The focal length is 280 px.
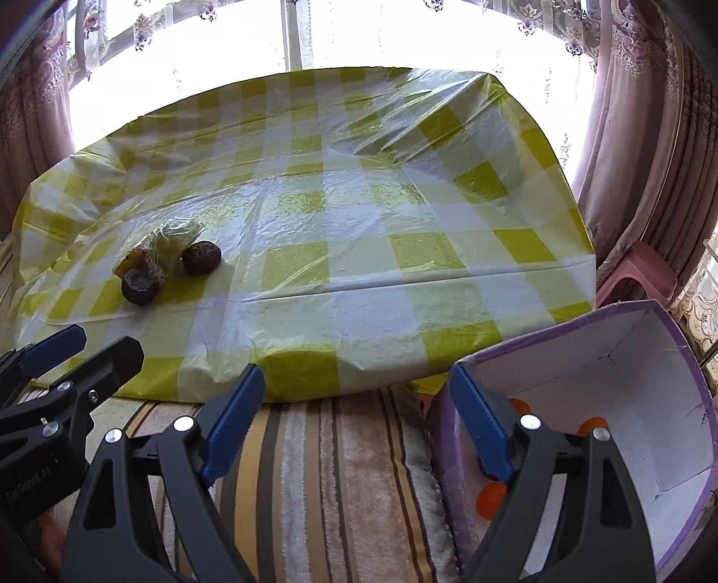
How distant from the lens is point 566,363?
228mm

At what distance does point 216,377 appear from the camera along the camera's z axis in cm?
15.7

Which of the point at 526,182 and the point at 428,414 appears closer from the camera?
the point at 428,414

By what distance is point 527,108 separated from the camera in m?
0.586

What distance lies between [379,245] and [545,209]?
205 mm

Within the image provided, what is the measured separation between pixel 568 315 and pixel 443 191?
0.212 meters

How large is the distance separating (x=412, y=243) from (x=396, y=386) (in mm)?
126

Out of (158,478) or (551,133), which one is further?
(551,133)

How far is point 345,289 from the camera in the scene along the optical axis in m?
0.209

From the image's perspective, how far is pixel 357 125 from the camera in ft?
1.435

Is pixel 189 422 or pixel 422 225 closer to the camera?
pixel 189 422

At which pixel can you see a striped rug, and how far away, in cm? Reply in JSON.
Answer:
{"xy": [337, 470], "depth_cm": 12.9}

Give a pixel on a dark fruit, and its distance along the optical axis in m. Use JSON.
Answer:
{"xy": [201, 258], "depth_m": 0.217}

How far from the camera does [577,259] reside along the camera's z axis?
222 mm

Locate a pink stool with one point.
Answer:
[637, 278]

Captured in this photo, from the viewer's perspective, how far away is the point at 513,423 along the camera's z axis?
0.232 ft

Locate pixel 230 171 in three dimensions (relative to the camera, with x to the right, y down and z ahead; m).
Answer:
(-0.222, -0.219, 0.414)

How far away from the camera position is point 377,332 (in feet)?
0.594

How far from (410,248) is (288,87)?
0.521 metres

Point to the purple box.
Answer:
(646, 323)

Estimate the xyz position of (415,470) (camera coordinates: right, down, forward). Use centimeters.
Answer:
(3.6, 11.0, 14.6)
